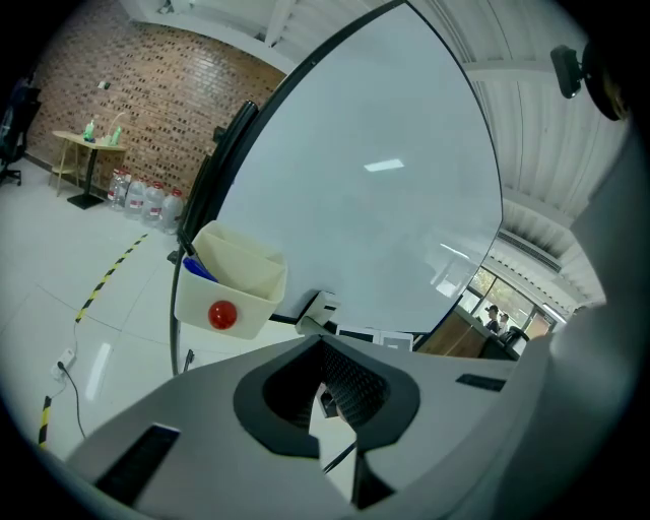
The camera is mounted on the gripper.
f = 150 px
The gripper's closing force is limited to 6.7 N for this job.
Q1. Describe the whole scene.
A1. A large whiteboard fills the middle of the view, with a cream holder containing a blue item and bearing a round red piece on its front. To the left, a small table and some large clear bottles stand near a brick wall, and black-and-yellow tape runs across the white floor. People can be seen near windows at the right, and the pale gripper takes up the bottom of the view.

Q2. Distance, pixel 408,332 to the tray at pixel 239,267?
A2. 80.5 centimeters

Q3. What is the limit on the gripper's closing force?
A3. The closing force is limited to 6.7 N.

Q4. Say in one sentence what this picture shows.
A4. A fisheye view from a gripper shows a whiteboard with a cream holder attached to it, in a bright room with a white floor and a brick wall.

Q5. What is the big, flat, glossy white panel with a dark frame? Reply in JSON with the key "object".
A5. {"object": "whiteboard"}

